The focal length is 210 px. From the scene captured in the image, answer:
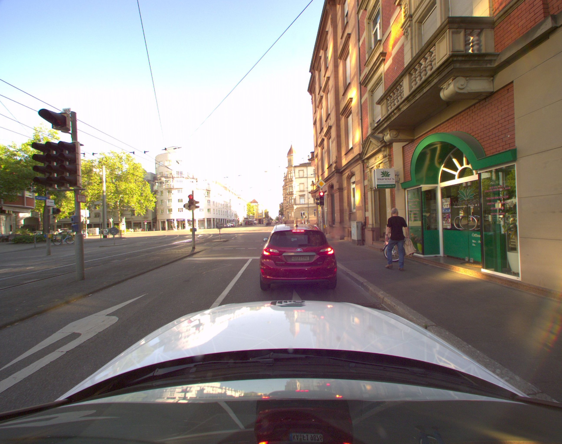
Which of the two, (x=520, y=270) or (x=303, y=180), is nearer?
(x=520, y=270)

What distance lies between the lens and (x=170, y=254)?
387 inches

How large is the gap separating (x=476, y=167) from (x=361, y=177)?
6.79m

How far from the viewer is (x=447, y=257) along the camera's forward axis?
6.32m

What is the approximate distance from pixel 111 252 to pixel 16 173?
19.7 metres

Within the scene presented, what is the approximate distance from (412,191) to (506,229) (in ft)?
10.3

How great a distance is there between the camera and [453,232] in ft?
20.2

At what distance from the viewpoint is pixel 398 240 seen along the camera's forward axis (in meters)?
5.80

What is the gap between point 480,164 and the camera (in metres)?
4.52

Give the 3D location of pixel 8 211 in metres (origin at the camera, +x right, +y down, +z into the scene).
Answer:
(-32.42, -1.10, 24.66)

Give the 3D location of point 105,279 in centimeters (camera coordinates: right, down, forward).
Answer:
(-472, 151, 552)

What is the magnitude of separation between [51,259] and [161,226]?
6992 centimetres

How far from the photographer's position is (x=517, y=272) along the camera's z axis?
3978mm

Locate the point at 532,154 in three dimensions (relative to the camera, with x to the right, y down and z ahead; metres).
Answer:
(4.33, -1.14, 3.67)

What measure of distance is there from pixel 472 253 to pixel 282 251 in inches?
208

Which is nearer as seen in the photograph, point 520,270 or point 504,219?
point 520,270

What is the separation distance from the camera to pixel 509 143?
160 inches

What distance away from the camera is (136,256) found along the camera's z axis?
965cm

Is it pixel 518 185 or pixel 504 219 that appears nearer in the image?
pixel 518 185

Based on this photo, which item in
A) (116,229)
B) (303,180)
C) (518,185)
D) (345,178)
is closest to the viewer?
(518,185)

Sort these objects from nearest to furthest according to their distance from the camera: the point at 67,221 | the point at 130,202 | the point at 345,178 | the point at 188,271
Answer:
the point at 188,271, the point at 345,178, the point at 130,202, the point at 67,221

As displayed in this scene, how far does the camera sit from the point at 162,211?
63.0 m

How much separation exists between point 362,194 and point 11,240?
121 feet
